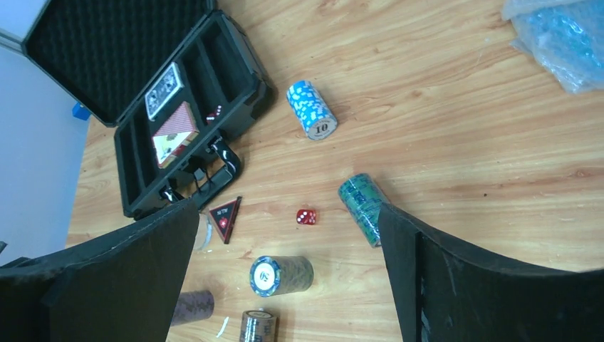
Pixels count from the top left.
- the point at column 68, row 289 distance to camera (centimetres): 6.7
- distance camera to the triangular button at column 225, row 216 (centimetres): 44.3
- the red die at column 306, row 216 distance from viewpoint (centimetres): 36.0
